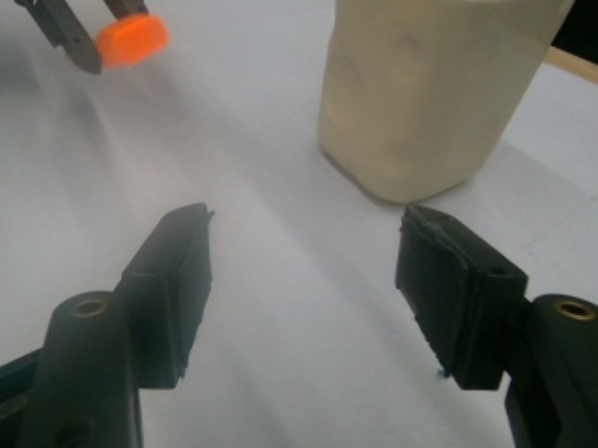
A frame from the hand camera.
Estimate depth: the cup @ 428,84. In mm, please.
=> 169
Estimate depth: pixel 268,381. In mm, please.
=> 153
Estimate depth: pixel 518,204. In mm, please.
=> 239
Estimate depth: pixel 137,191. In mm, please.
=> 215
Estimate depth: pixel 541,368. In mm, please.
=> 66
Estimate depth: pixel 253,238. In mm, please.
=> 201
